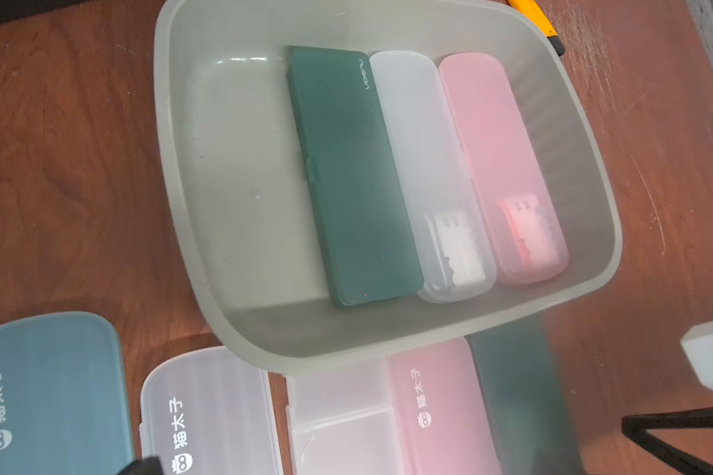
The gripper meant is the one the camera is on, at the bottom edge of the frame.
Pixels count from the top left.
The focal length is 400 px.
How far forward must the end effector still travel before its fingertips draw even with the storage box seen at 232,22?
270 millimetres.

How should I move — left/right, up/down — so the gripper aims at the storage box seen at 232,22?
Left: 89 millimetres, up: 93 millimetres.

